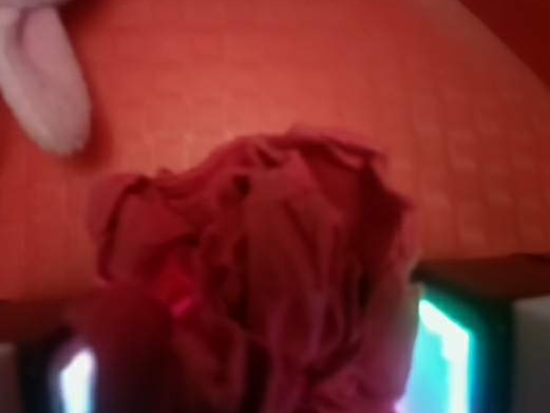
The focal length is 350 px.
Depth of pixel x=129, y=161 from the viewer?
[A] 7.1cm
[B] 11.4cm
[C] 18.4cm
[A] 7.1cm

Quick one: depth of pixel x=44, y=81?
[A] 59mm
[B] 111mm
[A] 59mm

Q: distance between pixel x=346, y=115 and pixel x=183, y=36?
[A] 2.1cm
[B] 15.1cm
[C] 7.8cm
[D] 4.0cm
[D] 4.0cm

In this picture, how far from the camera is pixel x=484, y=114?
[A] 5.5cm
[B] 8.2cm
[B] 8.2cm

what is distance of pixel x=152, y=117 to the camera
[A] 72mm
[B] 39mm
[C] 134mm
[A] 72mm

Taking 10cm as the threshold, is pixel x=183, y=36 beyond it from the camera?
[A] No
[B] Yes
[A] No

